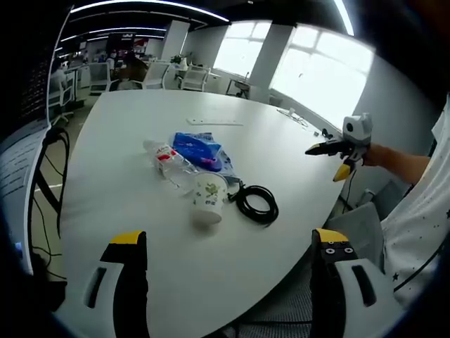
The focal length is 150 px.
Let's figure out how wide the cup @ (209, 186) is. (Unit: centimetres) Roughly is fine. 5
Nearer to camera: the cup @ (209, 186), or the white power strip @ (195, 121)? cup
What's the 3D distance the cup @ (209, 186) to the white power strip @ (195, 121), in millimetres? 419
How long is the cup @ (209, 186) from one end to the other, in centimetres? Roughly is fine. 10
